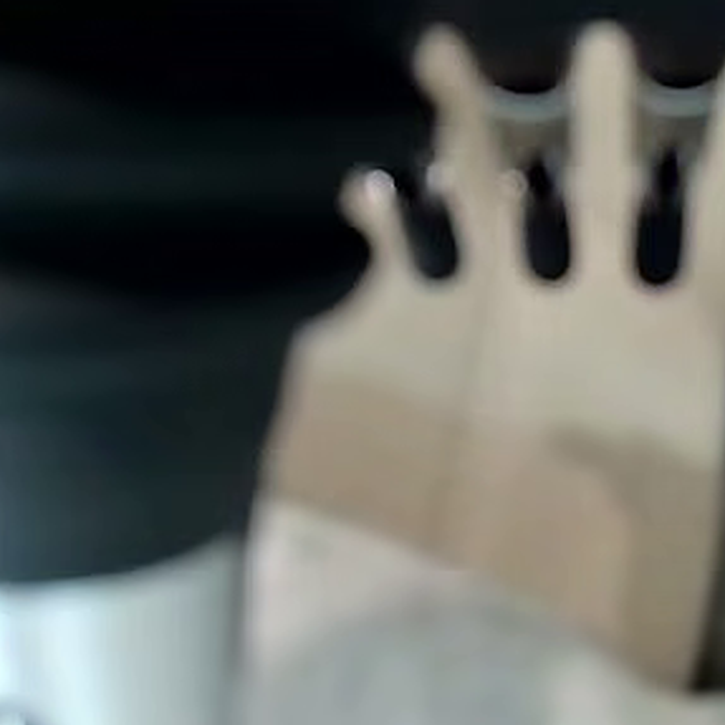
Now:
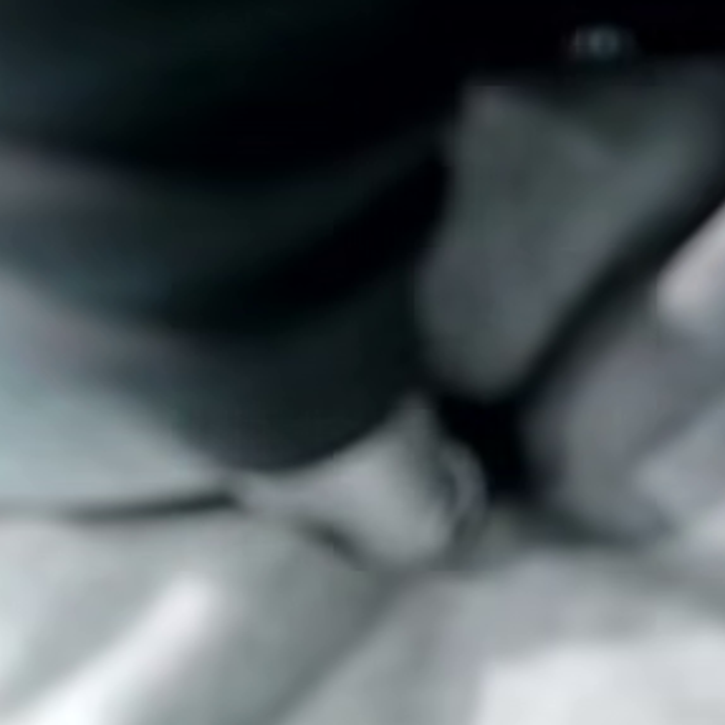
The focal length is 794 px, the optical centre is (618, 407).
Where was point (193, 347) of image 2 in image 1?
moved
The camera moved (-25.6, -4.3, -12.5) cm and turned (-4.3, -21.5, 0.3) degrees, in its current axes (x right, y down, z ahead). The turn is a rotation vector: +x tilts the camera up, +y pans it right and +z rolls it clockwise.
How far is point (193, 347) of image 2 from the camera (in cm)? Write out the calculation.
Match in image 1: it moved, so can't triangulate
Depth ≈ 6.4 cm
